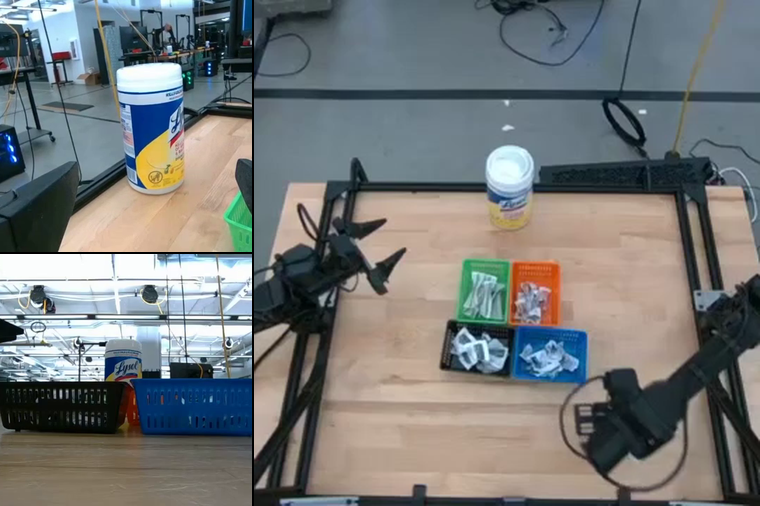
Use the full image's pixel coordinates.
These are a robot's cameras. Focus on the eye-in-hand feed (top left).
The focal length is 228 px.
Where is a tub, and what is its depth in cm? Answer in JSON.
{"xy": [150, 126], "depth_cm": 32.8}
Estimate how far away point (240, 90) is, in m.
3.515
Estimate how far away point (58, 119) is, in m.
3.300
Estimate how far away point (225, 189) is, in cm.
38.6
